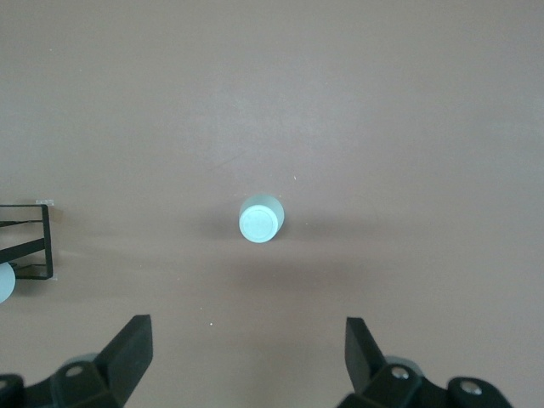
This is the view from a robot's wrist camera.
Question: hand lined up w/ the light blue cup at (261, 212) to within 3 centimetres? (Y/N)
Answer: Y

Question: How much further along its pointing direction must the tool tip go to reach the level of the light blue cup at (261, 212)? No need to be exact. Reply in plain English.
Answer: Looks like 31 centimetres.

